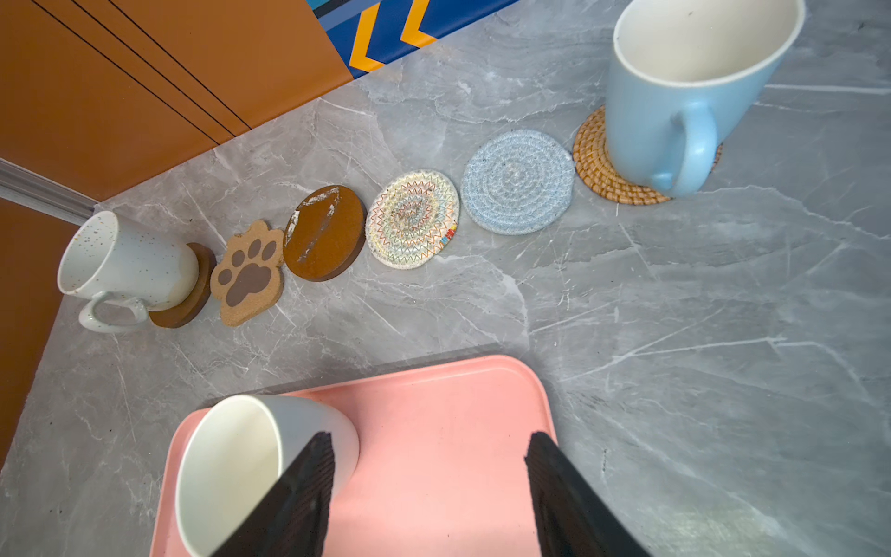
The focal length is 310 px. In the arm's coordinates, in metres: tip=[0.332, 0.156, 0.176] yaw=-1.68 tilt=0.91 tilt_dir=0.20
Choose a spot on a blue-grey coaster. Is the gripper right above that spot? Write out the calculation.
Blue-grey coaster: pixel (521, 169)
Going straight down, the gripper lands at: (509, 422)
Error right in the image: about 0.031 m
Error up in the image: about 0.206 m
Image right, in the arm's axes = (cos(yaw), sin(yaw)) = (cos(-1.68), sin(-1.68)) = (-0.109, -0.994)
Image up, in the arm's axes = (-sin(yaw), cos(yaw)) = (0.994, -0.109)
Move = error right * image right + error up * image up = 0.031 * (-0.109, -0.994) + 0.206 * (0.994, -0.109) = (0.201, -0.053) m
New position = tip + move = (0.332, 0.156) + (0.201, -0.053) = (0.533, 0.103) m
Distance to move = sqrt(0.201^2 + (-0.053)^2) = 0.208 m
Lined up (within 0.02 m)? 0.208 >= 0.02, so no
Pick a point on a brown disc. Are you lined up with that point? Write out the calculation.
Brown disc: pixel (326, 225)
Going straight down, the gripper lands at: (509, 422)
Error right in the image: about -0.185 m
Error up in the image: about 0.189 m
Image right, in the arm's axes = (cos(yaw), sin(yaw)) = (cos(-1.68), sin(-1.68)) = (-0.109, -0.994)
Image up, in the arm's axes = (-sin(yaw), cos(yaw)) = (0.994, -0.109)
Move = error right * image right + error up * image up = -0.185 * (-0.109, -0.994) + 0.189 * (0.994, -0.109) = (0.208, 0.163) m
New position = tip + move = (0.332, 0.156) + (0.208, 0.163) = (0.540, 0.319) m
Distance to move = sqrt(0.208^2 + 0.163^2) = 0.264 m
Lined up (within 0.02 m)? 0.264 >= 0.02, so no
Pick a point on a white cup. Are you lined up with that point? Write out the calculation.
White cup: pixel (128, 265)
Going straight down, the gripper lands at: (509, 422)
Error right in the image: about -0.370 m
Error up in the image: about 0.139 m
Image right, in the arm's axes = (cos(yaw), sin(yaw)) = (cos(-1.68), sin(-1.68)) = (-0.109, -0.994)
Image up, in the arm's axes = (-sin(yaw), cos(yaw)) = (0.994, -0.109)
Move = error right * image right + error up * image up = -0.370 * (-0.109, -0.994) + 0.139 * (0.994, -0.109) = (0.178, 0.353) m
New position = tip + move = (0.332, 0.156) + (0.178, 0.353) = (0.510, 0.509) m
Distance to move = sqrt(0.178^2 + 0.353^2) = 0.395 m
Lined up (within 0.02 m)? 0.395 >= 0.02, so no
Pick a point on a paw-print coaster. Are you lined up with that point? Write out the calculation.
Paw-print coaster: pixel (246, 279)
Going straight down, the gripper lands at: (509, 422)
Error right in the image: about -0.300 m
Error up in the image: about 0.144 m
Image right, in the arm's axes = (cos(yaw), sin(yaw)) = (cos(-1.68), sin(-1.68)) = (-0.109, -0.994)
Image up, in the arm's axes = (-sin(yaw), cos(yaw)) = (0.994, -0.109)
Move = error right * image right + error up * image up = -0.300 * (-0.109, -0.994) + 0.144 * (0.994, -0.109) = (0.176, 0.283) m
New position = tip + move = (0.332, 0.156) + (0.176, 0.283) = (0.508, 0.439) m
Distance to move = sqrt(0.176^2 + 0.283^2) = 0.333 m
Lined up (within 0.02 m)? 0.333 >= 0.02, so no
